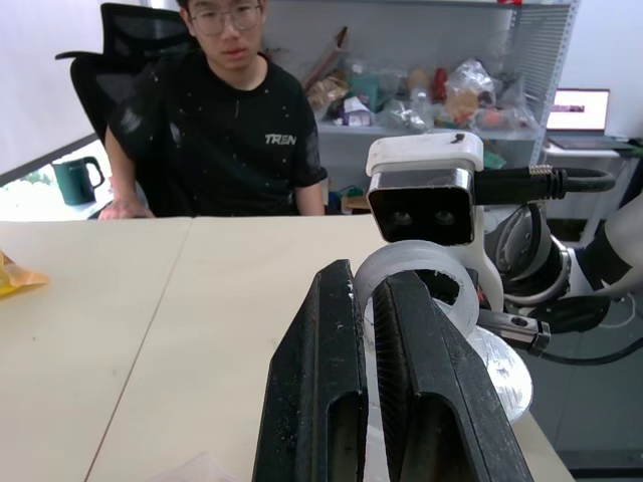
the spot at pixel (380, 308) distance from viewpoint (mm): 82
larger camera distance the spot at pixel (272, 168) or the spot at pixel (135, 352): spot at pixel (272, 168)
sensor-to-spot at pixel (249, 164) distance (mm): 976
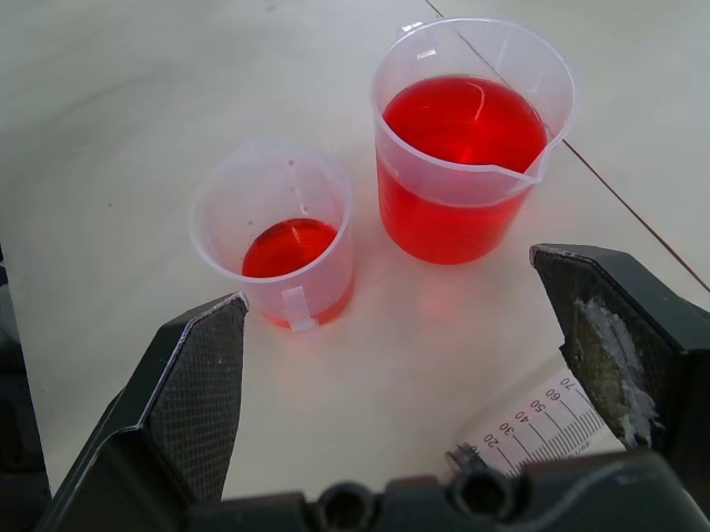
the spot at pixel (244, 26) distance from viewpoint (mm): 382
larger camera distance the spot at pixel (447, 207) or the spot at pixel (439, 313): spot at pixel (439, 313)
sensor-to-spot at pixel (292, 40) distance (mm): 372
